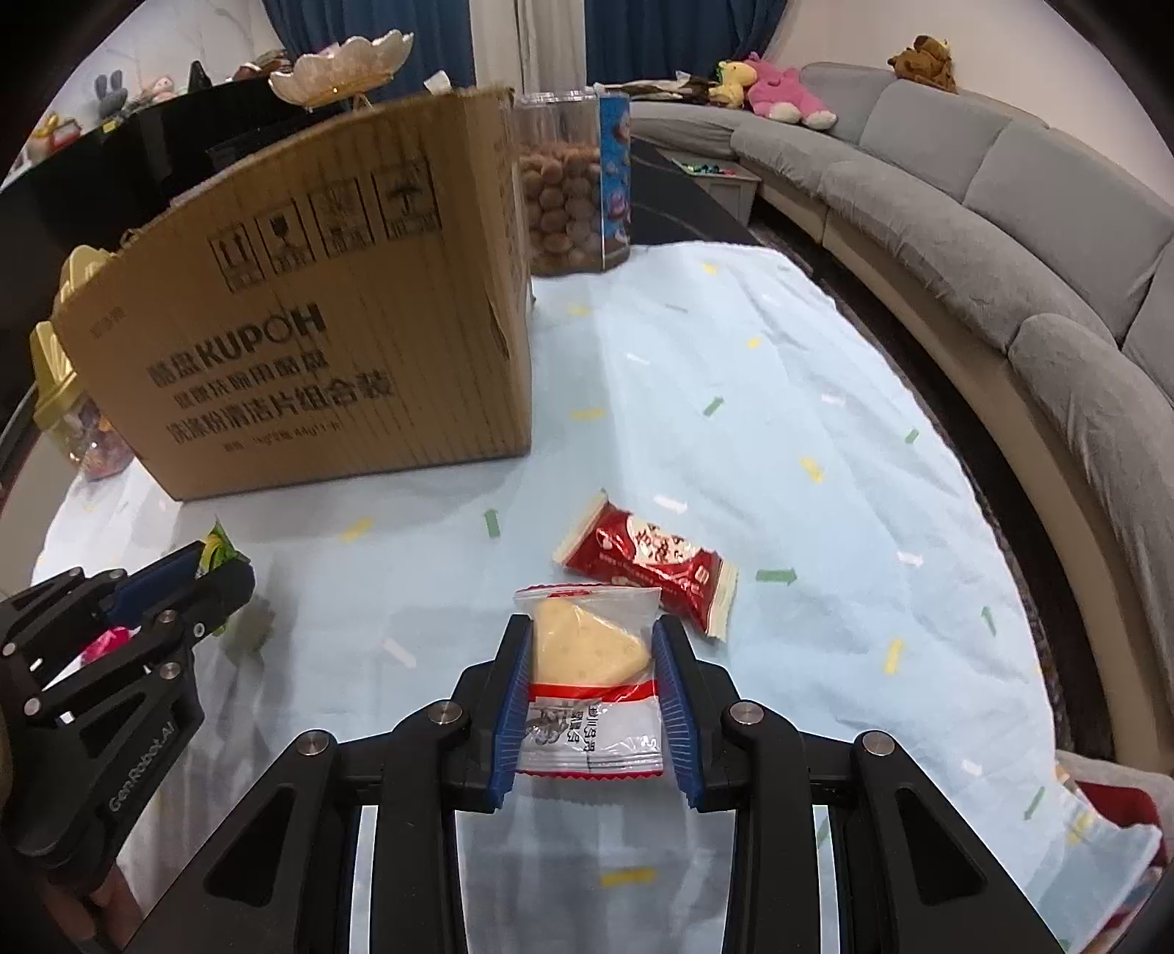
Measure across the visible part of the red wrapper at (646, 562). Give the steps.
True span ≈ 6.1 cm
Edges: (576, 525), (729, 607)
Span in pixels = √((729 - 576)² + (607 - 525)²) = 174 px
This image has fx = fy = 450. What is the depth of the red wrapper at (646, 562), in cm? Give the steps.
Depth = focal length × true span / span in pixels = 450 × 6.1 / 174 = 15.8 cm
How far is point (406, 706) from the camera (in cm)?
13.4
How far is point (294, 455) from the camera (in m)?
0.175
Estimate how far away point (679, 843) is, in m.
0.106
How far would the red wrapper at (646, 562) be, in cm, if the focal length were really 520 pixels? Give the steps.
Depth = focal length × true span / span in pixels = 520 × 6.1 / 174 = 18.2 cm
